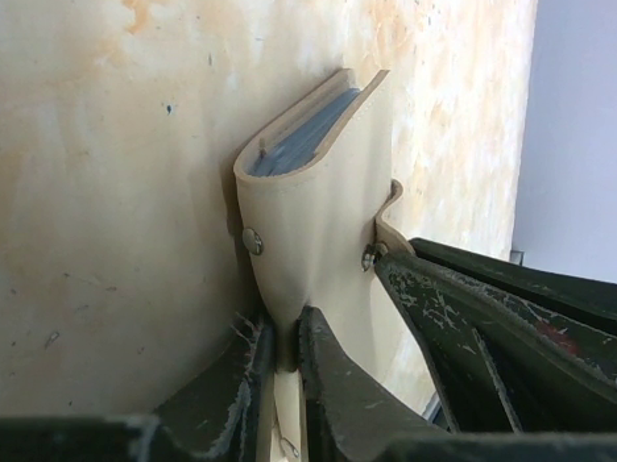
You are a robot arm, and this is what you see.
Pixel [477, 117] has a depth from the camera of 366 millimetres.
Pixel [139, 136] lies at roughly 104 millimetres from the camera.
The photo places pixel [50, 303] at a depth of 91 millimetres.
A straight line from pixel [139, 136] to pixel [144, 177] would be 8 millimetres long.
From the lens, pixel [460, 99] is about 321 millimetres away.
